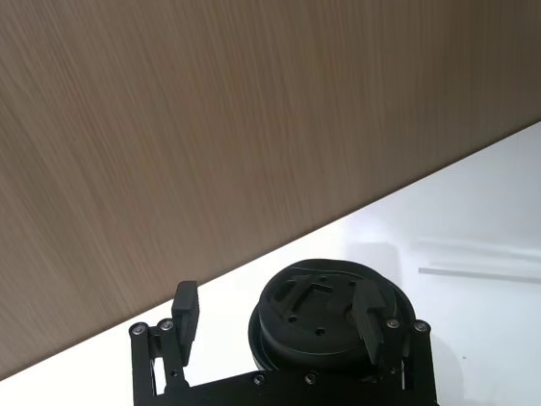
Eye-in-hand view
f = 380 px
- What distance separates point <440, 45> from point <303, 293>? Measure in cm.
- 39.6 cm
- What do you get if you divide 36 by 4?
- Dividing 36 by 4 gives 9.
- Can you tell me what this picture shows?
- A black two-fingered gripper is over a white surface with a round black object between its fingers, next to a brown wood-grain panel.
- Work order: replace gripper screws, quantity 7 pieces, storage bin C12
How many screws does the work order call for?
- 7 pieces
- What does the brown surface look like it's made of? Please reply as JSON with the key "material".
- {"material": "wood or wood-grain laminate"}
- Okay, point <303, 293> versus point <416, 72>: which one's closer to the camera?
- point <303, 293>
